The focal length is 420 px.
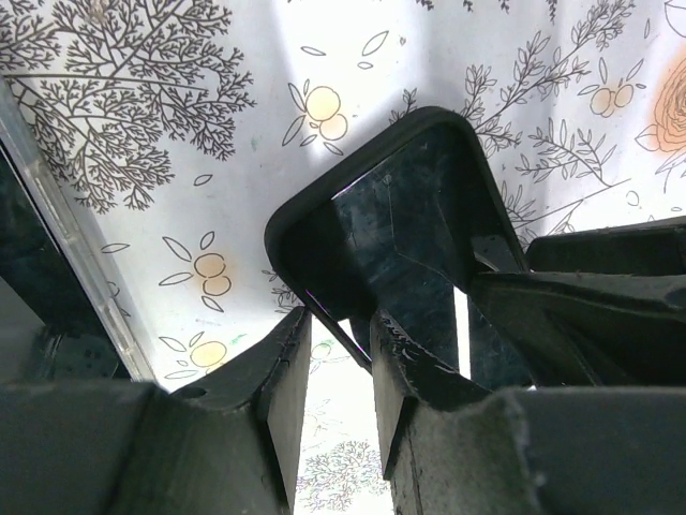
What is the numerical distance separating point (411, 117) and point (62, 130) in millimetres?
95

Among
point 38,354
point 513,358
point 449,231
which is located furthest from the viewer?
point 513,358

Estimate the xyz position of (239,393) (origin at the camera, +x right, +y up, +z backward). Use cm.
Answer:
(-1.8, -2.3, -7.2)

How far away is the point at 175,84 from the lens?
107mm

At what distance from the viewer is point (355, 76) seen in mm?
120

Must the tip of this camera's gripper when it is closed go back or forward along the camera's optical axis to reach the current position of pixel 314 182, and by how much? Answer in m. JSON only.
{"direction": "back", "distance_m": 0.018}

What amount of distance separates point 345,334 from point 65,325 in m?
0.088

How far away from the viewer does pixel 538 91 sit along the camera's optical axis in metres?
0.141

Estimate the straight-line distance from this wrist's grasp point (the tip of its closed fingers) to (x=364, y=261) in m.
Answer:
0.023

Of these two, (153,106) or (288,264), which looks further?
(288,264)

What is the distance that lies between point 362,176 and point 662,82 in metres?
0.125

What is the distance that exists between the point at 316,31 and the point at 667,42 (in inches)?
5.08

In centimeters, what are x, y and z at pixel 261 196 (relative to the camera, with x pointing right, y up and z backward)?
(-2.6, 2.0, -12.9)

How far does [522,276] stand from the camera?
13.4 cm

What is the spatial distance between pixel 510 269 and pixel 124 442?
0.157 meters

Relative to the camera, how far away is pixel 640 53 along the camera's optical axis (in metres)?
0.146

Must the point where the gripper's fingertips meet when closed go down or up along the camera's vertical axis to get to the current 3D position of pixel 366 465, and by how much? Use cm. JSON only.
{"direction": "down", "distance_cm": 8.7}

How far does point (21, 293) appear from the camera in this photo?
0.108 m

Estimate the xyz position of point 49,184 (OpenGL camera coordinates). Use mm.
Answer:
(-72, 19, -101)

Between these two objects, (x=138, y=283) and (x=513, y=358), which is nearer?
(x=138, y=283)

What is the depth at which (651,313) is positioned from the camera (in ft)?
0.309

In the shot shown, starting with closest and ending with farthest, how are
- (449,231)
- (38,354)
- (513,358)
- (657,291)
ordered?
(657,291) < (38,354) < (449,231) < (513,358)

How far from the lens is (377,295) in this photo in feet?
0.492

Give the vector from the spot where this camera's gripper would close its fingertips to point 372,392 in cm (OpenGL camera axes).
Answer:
(1.5, -4.0, -4.1)

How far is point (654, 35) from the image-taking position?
0.476 ft

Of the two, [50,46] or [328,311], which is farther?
[328,311]

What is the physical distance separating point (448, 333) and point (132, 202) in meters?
0.126
